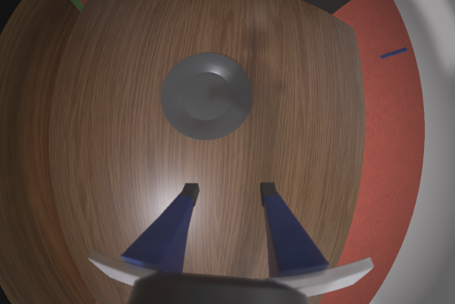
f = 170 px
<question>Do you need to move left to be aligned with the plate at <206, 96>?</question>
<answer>Yes</answer>
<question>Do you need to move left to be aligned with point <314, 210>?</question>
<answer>No</answer>
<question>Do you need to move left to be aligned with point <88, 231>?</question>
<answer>Yes</answer>
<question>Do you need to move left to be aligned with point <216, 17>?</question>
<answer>Yes</answer>
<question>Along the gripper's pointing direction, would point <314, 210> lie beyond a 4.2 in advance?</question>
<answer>Yes</answer>
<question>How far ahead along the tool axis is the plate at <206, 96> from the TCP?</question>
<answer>22.7 cm ahead.</answer>
